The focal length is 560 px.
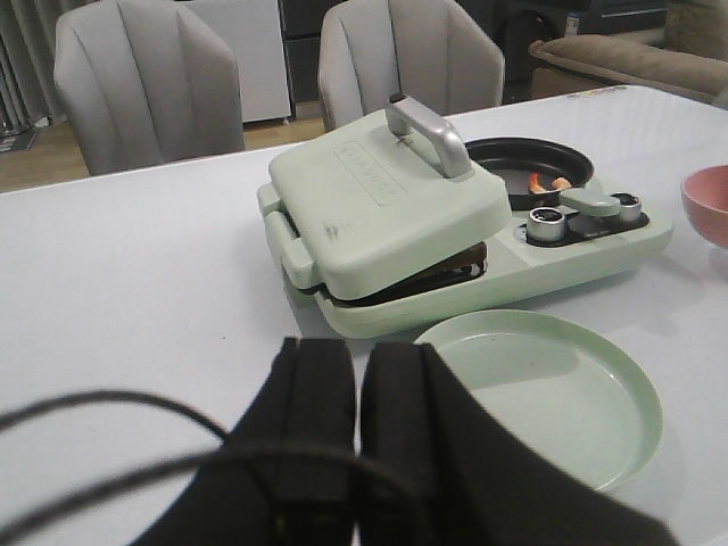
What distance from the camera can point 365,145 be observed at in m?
0.568

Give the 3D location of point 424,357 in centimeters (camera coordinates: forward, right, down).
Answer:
(10.9, 1.2, 2.1)

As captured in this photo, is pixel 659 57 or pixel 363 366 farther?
pixel 659 57

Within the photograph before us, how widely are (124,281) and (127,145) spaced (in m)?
1.168

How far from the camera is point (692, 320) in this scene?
499mm

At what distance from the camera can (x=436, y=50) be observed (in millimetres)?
1444

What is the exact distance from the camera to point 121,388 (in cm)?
46.4

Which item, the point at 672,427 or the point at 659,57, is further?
the point at 659,57

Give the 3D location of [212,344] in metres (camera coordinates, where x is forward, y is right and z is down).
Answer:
(0.506, -0.138, 0.087)

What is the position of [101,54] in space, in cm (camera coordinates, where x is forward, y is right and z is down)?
(154.7, -72.4, -53.3)

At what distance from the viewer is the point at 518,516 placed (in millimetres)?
63

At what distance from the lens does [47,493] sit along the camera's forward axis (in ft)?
1.246

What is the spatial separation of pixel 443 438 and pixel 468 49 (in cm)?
145.6

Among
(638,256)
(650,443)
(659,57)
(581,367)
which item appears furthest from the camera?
(659,57)

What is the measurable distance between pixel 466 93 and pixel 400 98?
3.173ft

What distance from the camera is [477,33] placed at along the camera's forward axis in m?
1.399

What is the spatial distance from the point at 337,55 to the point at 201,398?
3.539 feet

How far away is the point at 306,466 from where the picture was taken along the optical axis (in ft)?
0.252

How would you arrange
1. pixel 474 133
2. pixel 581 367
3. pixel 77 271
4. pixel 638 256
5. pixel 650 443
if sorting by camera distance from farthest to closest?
pixel 474 133
pixel 77 271
pixel 638 256
pixel 581 367
pixel 650 443

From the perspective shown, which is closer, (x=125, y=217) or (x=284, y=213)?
(x=284, y=213)

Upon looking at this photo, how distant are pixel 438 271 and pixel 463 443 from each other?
39.1 centimetres

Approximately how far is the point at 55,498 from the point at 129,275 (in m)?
0.280

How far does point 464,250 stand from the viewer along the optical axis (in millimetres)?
465
